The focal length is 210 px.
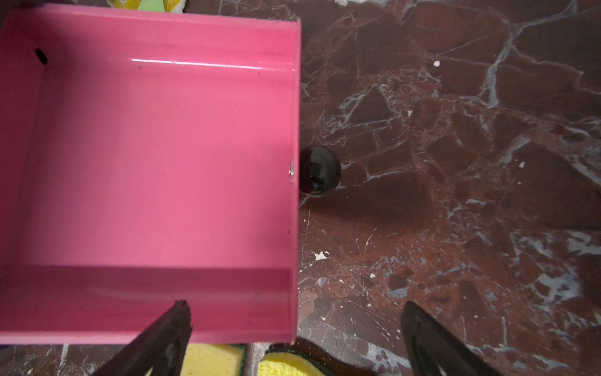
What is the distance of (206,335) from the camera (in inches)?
4.55

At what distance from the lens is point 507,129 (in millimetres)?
194

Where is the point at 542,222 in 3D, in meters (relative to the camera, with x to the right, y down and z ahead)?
(0.209, 0.025, 0.177)

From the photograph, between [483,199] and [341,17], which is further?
[341,17]

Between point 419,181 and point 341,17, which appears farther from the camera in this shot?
point 341,17

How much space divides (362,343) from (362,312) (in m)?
0.025

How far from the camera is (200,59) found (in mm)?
167

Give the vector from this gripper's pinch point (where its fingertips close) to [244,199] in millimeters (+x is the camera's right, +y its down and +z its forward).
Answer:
(-37, -44, 61)

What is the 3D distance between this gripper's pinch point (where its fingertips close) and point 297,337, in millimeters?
145

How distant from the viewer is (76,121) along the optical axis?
0.155 metres

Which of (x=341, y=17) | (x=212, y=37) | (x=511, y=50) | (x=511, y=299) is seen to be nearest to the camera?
(x=212, y=37)

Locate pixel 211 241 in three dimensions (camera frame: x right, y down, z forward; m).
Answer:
(-0.058, 0.034, 0.150)

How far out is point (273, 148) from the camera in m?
0.163

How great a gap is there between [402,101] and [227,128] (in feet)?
0.598

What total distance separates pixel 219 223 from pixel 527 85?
0.298m

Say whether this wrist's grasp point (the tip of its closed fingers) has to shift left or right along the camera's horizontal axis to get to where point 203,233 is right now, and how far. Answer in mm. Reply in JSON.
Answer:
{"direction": "left", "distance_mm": 65}

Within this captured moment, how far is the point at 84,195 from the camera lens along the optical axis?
0.148m

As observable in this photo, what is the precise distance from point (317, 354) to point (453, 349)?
6.80 inches

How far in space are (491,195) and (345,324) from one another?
0.567 ft

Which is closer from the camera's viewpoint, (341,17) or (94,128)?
(94,128)

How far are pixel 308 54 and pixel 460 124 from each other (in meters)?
0.183

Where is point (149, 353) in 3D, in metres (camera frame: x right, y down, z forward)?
(-0.047, 0.050, 0.069)

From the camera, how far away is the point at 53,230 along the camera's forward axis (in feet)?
0.469

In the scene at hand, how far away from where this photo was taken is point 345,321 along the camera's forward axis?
20.2cm

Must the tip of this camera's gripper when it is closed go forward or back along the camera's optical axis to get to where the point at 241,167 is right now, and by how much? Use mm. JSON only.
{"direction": "forward", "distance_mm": 64}

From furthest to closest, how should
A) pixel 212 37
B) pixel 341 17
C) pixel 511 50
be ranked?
pixel 341 17 > pixel 511 50 > pixel 212 37

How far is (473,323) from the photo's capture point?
0.177m
